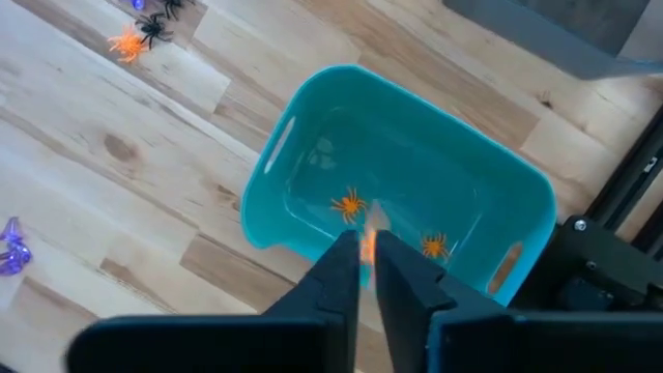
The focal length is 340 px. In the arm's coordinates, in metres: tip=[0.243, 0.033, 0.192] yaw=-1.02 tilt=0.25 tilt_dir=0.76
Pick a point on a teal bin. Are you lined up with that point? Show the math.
Teal bin: pixel (365, 140)
Where the gripper would land: (360, 182)
Gap right in the image ≈ 0.003 m
Gap up in the image ≈ 0.038 m
Image right, in the arm's axes = (cos(yaw), sin(yaw)) = (cos(-1.02), sin(-1.02)) = (0.523, -0.852)
Image up, in the arm's axes = (-sin(yaw), cos(yaw)) = (0.852, 0.523)
Move = gap right · image right + gap up · image up = 0.003 · (0.523, -0.852) + 0.038 · (0.852, 0.523) = (0.034, 0.017) m
Goal = tip + move = (0.243, 0.033) + (0.034, 0.017) = (0.277, 0.050) m
Length of the move = √(0.034² + 0.017²) = 0.038 m
Lined up (within 0.02 m)? 0.038 ≥ 0.02, so no
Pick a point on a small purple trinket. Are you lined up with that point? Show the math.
Small purple trinket: pixel (17, 257)
Where the gripper would land: (360, 182)
Gap right in the image ≈ -0.327 m
Gap up in the image ≈ -0.075 m
Image right, in the arm's axes = (cos(yaw), sin(yaw)) = (cos(-1.02), sin(-1.02)) = (0.523, -0.852)
Image up, in the arm's axes = (-sin(yaw), cos(yaw)) = (0.852, 0.523)
Move = gap right · image right + gap up · image up = -0.327 · (0.523, -0.852) + (-0.075) · (0.852, 0.523) = (-0.235, 0.239) m
Goal = tip + move = (0.243, 0.033) + (-0.235, 0.239) = (0.008, 0.272) m
Length of the move = √((-0.235)² + 0.239²) = 0.335 m
Lined up (within 0.02 m)? 0.335 ≥ 0.02, so no
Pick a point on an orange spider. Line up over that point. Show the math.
Orange spider: pixel (127, 45)
Where the gripper would land: (360, 182)
Gap right in the image ≈ -0.210 m
Gap up in the image ≈ 0.122 m
Image right, in the arm's axes = (cos(yaw), sin(yaw)) = (cos(-1.02), sin(-1.02)) = (0.523, -0.852)
Image up, in the arm's axes = (-sin(yaw), cos(yaw)) = (0.852, 0.523)
Move = gap right · image right + gap up · image up = -0.210 · (0.523, -0.852) + 0.122 · (0.852, 0.523) = (-0.006, 0.243) m
Goal = tip + move = (0.243, 0.033) + (-0.006, 0.243) = (0.237, 0.276) m
Length of the move = √((-0.006)² + 0.243²) = 0.243 m
Lined up before moving (within 0.02 m)? 0.243 ≥ 0.02, so no
